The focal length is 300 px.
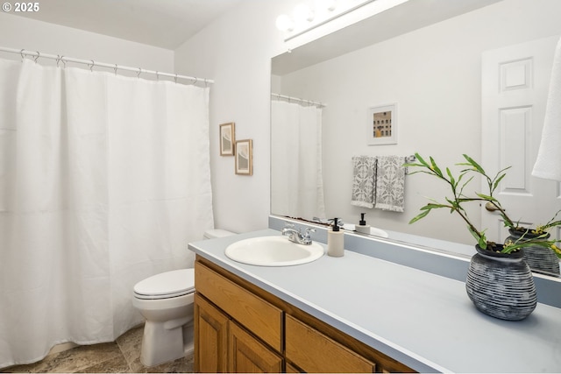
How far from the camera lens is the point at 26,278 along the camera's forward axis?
1.85m

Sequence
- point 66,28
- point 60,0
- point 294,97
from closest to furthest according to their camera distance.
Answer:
point 294,97 → point 60,0 → point 66,28

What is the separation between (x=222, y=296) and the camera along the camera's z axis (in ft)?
4.41

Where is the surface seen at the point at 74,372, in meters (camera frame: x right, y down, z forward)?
(-1.23, 1.10, 1.81)

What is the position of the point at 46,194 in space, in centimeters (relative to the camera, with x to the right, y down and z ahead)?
(-145, 4, 189)

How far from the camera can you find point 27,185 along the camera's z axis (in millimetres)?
1821

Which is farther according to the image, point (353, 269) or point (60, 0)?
point (60, 0)

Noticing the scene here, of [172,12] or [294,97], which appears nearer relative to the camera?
[294,97]

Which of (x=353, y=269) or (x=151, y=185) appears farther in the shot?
(x=151, y=185)

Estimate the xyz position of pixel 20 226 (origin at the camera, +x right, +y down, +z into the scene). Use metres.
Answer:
(-1.56, 0.24, 1.83)

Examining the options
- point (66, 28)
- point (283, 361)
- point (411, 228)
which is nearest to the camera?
point (283, 361)

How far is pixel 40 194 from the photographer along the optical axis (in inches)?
73.5

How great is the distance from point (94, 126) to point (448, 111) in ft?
6.78

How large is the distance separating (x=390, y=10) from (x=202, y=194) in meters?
1.78

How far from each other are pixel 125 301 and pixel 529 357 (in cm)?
226

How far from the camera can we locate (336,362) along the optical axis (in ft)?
2.79

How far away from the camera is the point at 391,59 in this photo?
4.32ft

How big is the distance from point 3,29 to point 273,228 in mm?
2548

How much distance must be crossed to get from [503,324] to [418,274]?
36cm

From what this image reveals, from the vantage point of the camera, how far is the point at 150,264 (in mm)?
2266

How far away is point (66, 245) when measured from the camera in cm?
201

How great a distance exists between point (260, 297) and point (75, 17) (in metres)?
2.62

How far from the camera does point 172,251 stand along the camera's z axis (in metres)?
2.35
